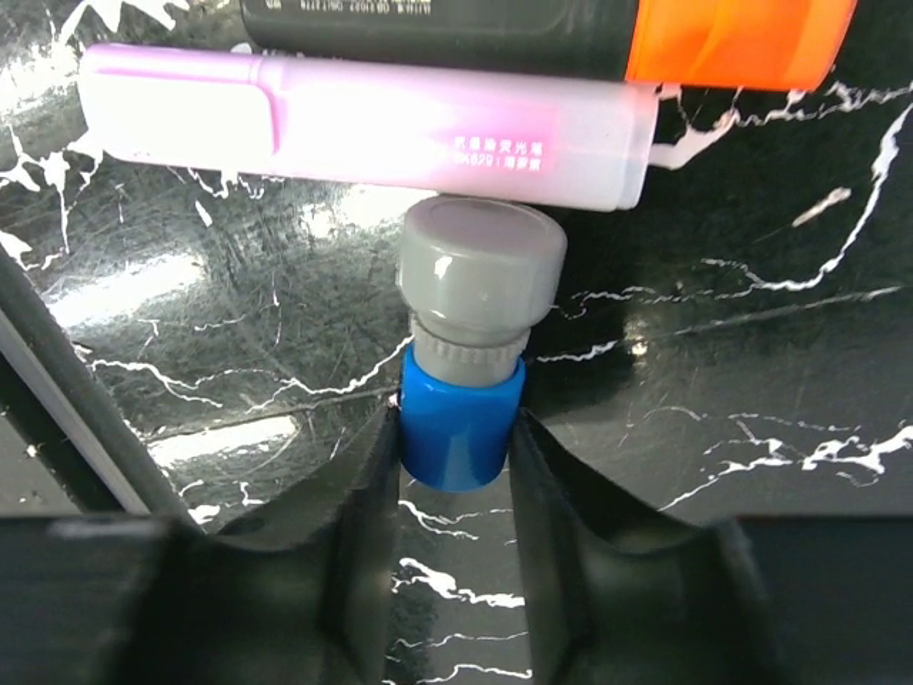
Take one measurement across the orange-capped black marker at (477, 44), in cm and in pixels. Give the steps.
True size: about 10.3 cm
Opposite edges: (260, 44), (839, 44)
Size in the image = 839 - 260 = 579 px
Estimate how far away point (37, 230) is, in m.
0.149
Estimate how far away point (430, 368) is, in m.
0.117
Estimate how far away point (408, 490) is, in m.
0.170
